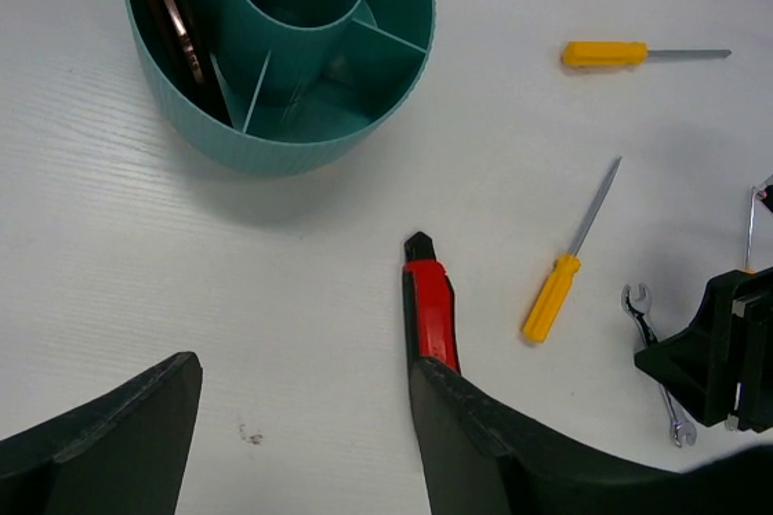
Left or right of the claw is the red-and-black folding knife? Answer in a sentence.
From the hand's current position, the red-and-black folding knife is to the right.
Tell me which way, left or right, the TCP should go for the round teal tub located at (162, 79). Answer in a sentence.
Relative to the gripper, the round teal tub is on the left.
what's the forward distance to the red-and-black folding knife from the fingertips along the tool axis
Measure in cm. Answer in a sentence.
Along the tool axis, the red-and-black folding knife sits beyond the tool tip by 13.9 cm.
